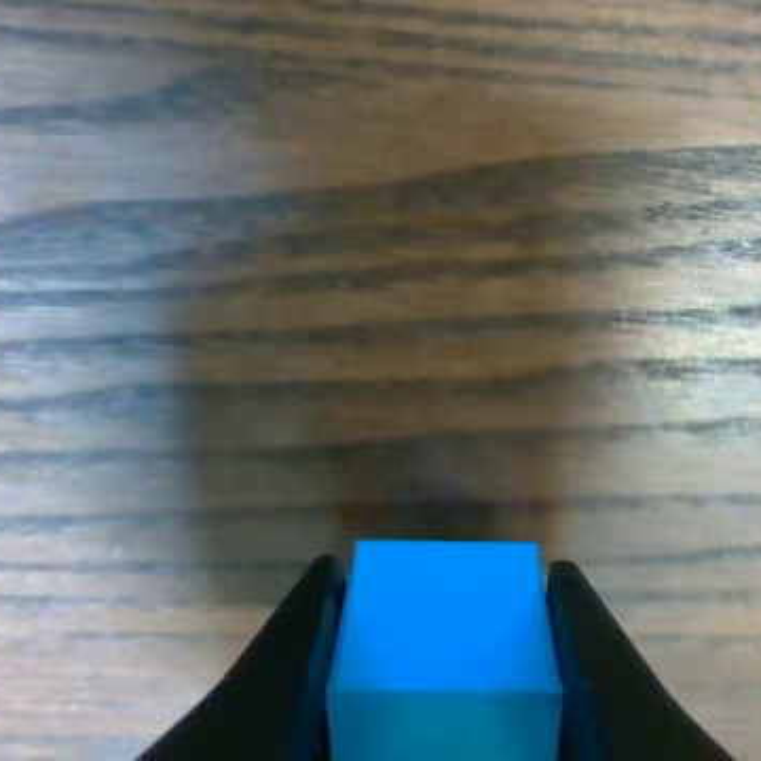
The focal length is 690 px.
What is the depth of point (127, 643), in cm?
11.2
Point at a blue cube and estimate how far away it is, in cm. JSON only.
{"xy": [447, 683], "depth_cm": 7.0}
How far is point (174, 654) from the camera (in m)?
0.11
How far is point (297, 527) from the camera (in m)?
0.10
